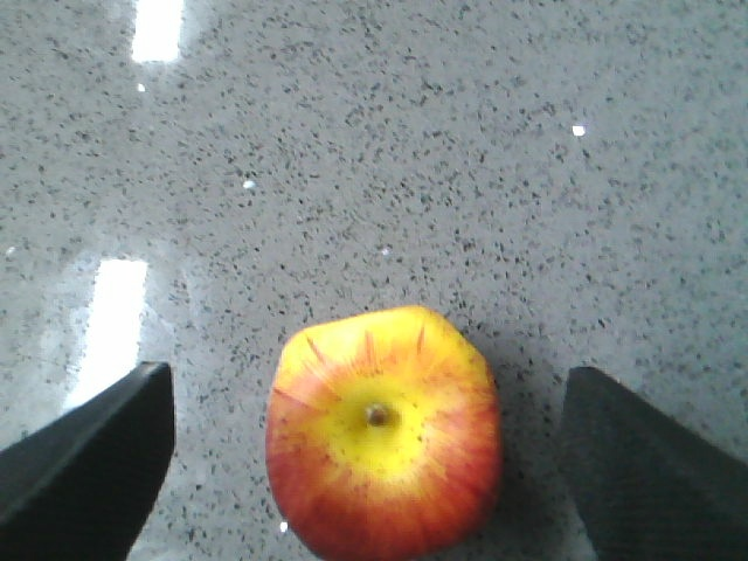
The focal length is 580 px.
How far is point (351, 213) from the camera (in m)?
0.23
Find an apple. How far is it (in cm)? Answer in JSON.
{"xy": [385, 434], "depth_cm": 14.8}
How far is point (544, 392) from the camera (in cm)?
20.6
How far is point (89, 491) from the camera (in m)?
0.08
